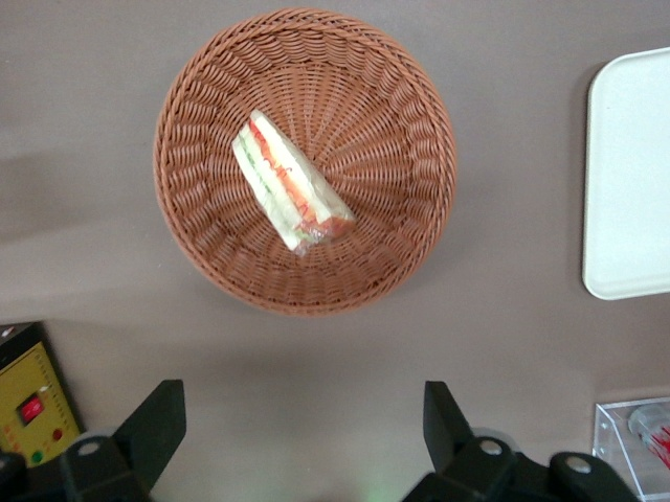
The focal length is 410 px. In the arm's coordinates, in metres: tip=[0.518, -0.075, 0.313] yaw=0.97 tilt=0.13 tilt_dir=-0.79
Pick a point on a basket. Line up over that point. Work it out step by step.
Basket: pixel (403, 110)
Where the gripper would land: (332, 222)
Error right in the picture ≈ 0.073 m
Error up in the picture ≈ 0.118 m
Picture right, in the arm's axes = (cos(yaw), sin(yaw)) = (cos(0.97), sin(0.97)) = (0.565, 0.825)
Picture up, in the arm's axes = (-sin(yaw), cos(yaw)) = (-0.825, 0.565)
Move = error right × picture right + error up × picture up = 0.073 × (0.565, 0.825) + 0.118 × (-0.825, 0.565) = (-0.056, 0.127) m
Target = tip + move = (0.518, -0.075) + (-0.056, 0.127) = (0.462, 0.052) m
Distance to move = √((-0.056)² + 0.127²) = 0.139 m
Lined up already (within 0.02 m)? 0.139 ≥ 0.02, so no
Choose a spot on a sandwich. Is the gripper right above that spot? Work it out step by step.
Sandwich: pixel (288, 182)
Where the gripper would land: (332, 222)
Error right in the picture ≈ -0.033 m
Error up in the picture ≈ 0.057 m
Picture right, in the arm's axes = (cos(yaw), sin(yaw)) = (cos(0.97), sin(0.97)) = (0.565, 0.825)
Picture up, in the arm's axes = (-sin(yaw), cos(yaw)) = (-0.825, 0.565)
Move = error right × picture right + error up × picture up = -0.033 × (0.565, 0.825) + 0.057 × (-0.825, 0.565) = (-0.066, 0.005) m
Target = tip + move = (0.518, -0.075) + (-0.066, 0.005) = (0.452, -0.070) m
Distance to move = √((-0.066)² + 0.005²) = 0.066 m
Lined up (within 0.02 m)? 0.066 ≥ 0.02, so no
